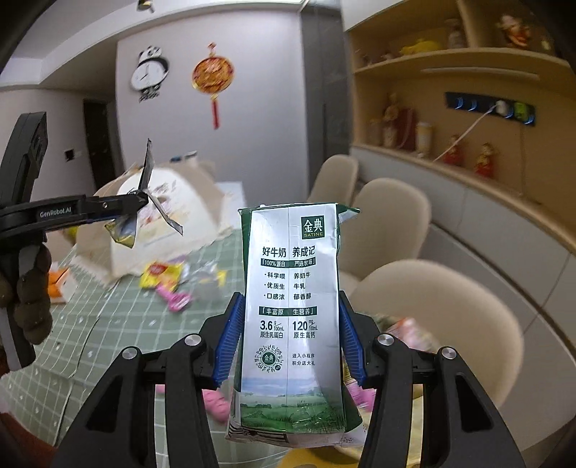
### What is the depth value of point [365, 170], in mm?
1132

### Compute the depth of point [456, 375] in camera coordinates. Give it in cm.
5.0

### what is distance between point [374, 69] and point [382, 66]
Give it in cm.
8.1

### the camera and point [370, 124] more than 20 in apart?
yes

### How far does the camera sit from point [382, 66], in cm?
76.1

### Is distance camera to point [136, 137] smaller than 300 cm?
yes

